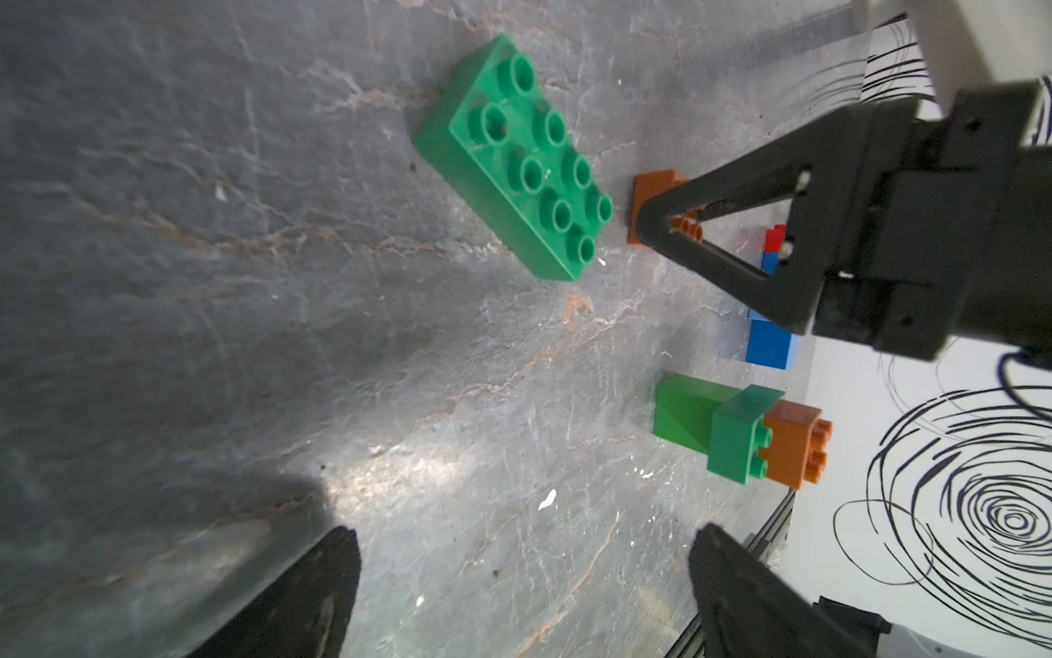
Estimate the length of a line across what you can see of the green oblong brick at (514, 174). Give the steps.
Actual span ≈ 3.5 cm
Opposite edges: (476, 212), (566, 126)
Span in pixels = √((566 − 476)² + (212 − 126)²) = 124 px
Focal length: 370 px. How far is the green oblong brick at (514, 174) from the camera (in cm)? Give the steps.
Depth = focal length × actual span ÷ span in pixels = 370 × 3.5 ÷ 124 = 10.4 cm
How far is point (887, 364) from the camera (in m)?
0.571
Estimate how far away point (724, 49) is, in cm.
22.3
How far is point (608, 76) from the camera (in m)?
0.154
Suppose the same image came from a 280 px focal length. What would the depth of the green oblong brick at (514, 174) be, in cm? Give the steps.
Depth = focal length × actual span ÷ span in pixels = 280 × 3.5 ÷ 124 = 7.9 cm
